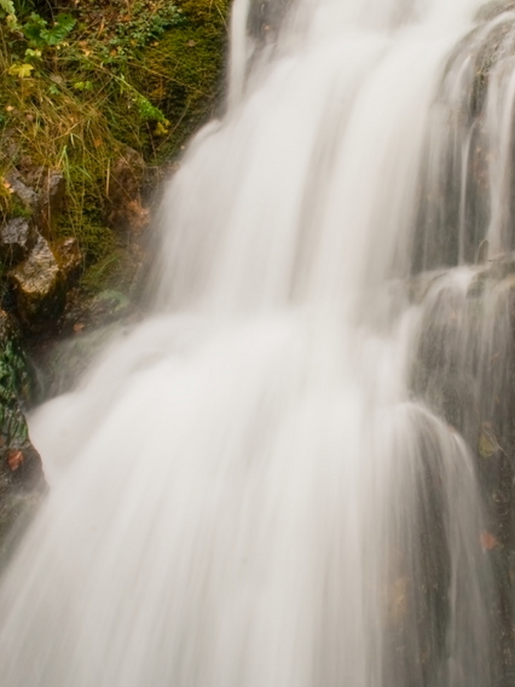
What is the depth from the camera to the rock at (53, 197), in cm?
446.1
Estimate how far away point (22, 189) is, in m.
4.336
